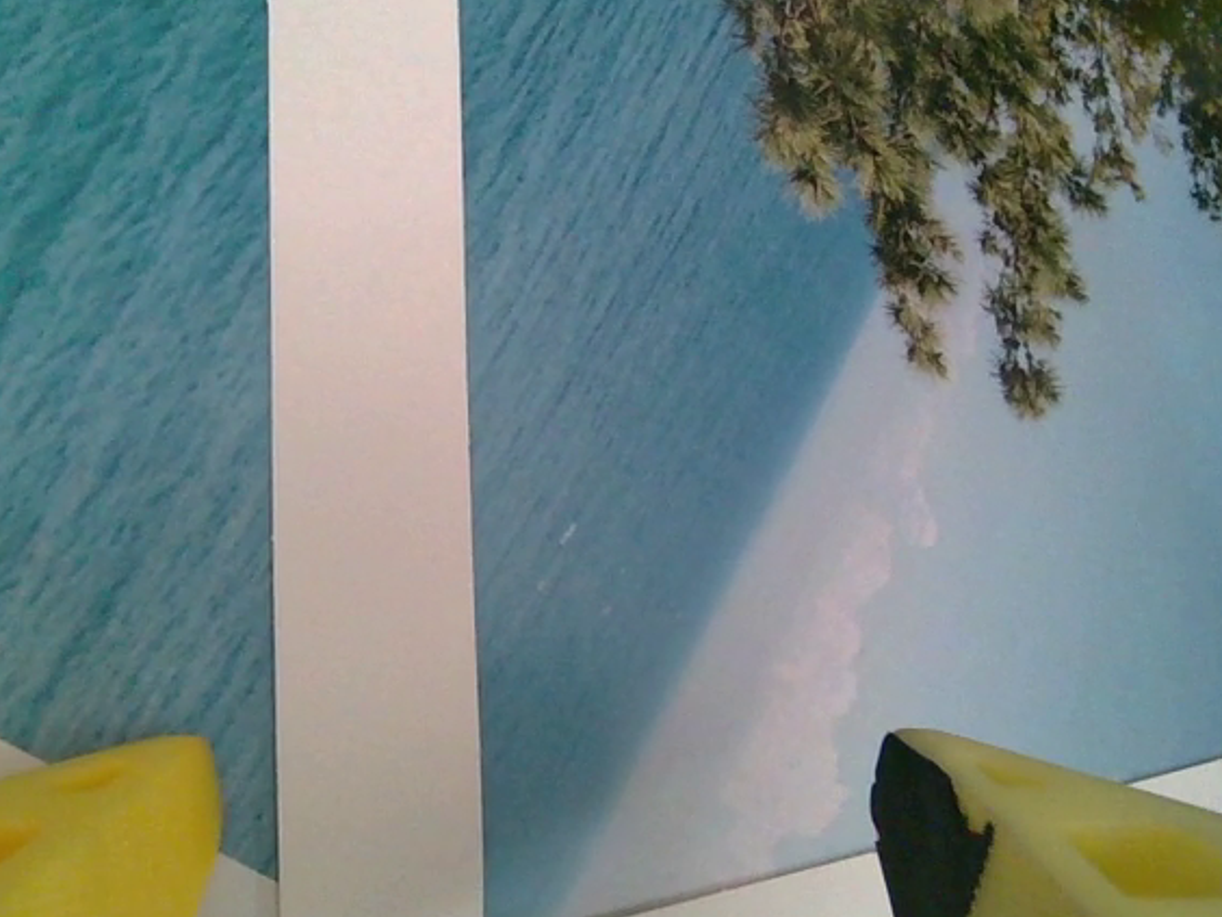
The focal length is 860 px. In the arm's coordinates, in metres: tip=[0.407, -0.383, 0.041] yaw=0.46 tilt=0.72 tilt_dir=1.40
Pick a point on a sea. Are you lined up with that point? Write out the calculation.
Sea: pixel (666, 319)
Where the gripper would land if it went straight down: (476, 744)
Gap right in the image: about 0.031 m
Gap up in the image: about 0.060 m
Image right, in the arm's axes = (cos(yaw), sin(yaw)) = (cos(0.46), sin(0.46)) = (0.896, 0.444)
Image up, in the arm's axes = (-sin(yaw), cos(yaw)) = (-0.444, 0.896)
Move = gap right * image right + gap up * image up = 0.031 * (0.896, 0.444) + 0.060 * (-0.444, 0.896) = (0.001, 0.068) m
New position = tip + move = (0.407, -0.383) + (0.001, 0.068) = (0.408, -0.315) m
Distance to move = sqrt(0.001^2 + 0.068^2) = 0.068 m
Lined up (within 0.02 m)? 0.068 >= 0.02, so no
